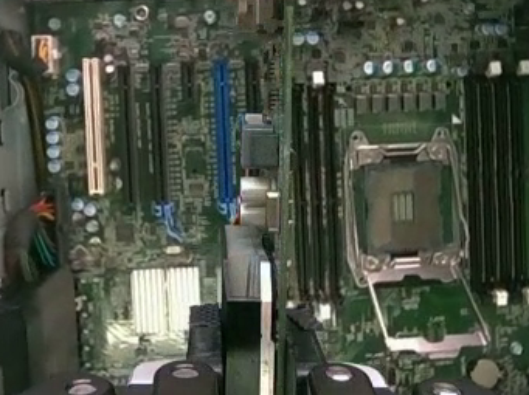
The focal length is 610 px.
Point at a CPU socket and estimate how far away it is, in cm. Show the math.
Location: (404, 220)
Opposite edges: (400, 144), (405, 276)
Span in pixels = √((405 - 400)² + (276 - 144)²) = 132 px
Actual span ≈ 8.5 cm
Distance = focal length · actual span / span in pixels = 610 · 8.5 / 132 = 39.3 cm
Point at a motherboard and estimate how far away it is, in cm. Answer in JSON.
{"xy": [390, 75], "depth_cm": 39.9}
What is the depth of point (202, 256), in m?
0.396
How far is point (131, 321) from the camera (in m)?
0.397
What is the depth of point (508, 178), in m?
0.401
